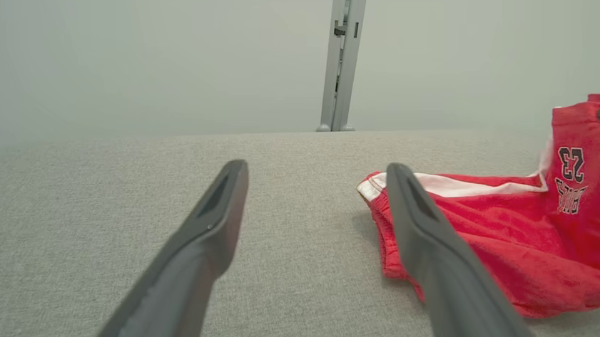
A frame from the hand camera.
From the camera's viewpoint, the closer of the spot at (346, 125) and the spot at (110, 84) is the spot at (110, 84).
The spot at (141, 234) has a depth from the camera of 30.6 cm.
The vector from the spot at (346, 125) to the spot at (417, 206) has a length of 83.5 cm.
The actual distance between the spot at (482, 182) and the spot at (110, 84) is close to 76.8 cm.
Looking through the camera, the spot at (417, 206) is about 9.1 cm away.
